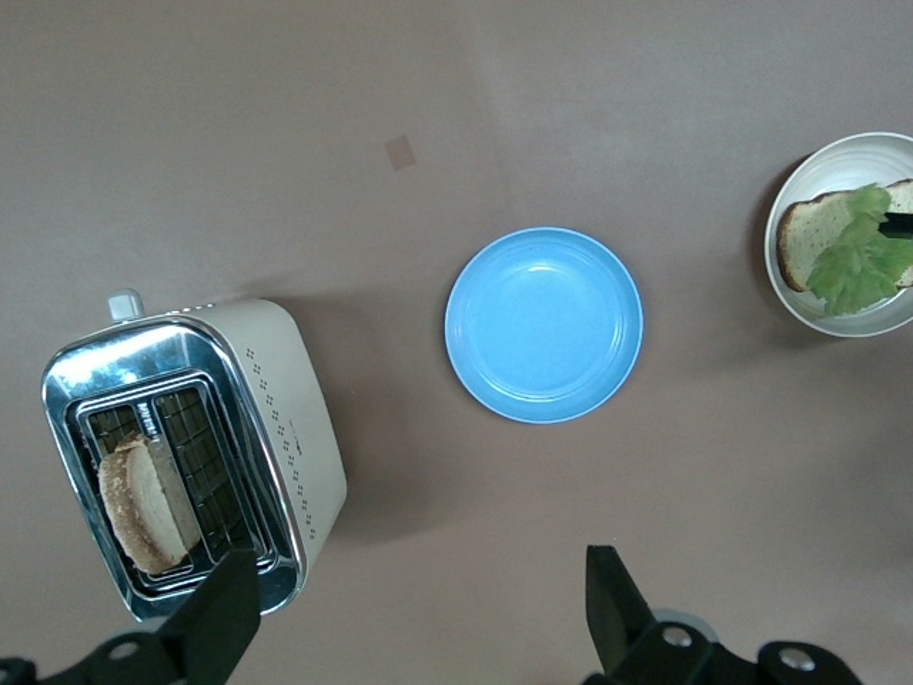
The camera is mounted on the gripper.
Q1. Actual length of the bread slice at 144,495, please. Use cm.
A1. 9.9 cm

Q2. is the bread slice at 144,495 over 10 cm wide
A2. no

